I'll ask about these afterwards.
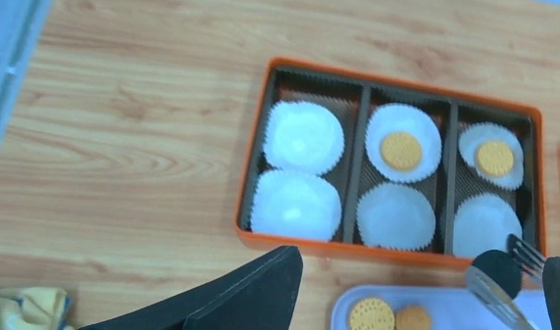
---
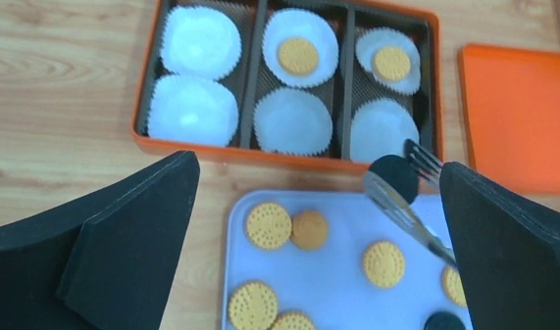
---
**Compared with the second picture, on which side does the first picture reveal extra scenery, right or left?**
left

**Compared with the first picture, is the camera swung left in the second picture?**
no

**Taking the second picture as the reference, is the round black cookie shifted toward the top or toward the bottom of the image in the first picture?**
toward the bottom

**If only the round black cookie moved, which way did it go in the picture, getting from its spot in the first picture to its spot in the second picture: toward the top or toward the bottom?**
toward the top

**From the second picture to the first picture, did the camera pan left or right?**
left

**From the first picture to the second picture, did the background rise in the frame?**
yes

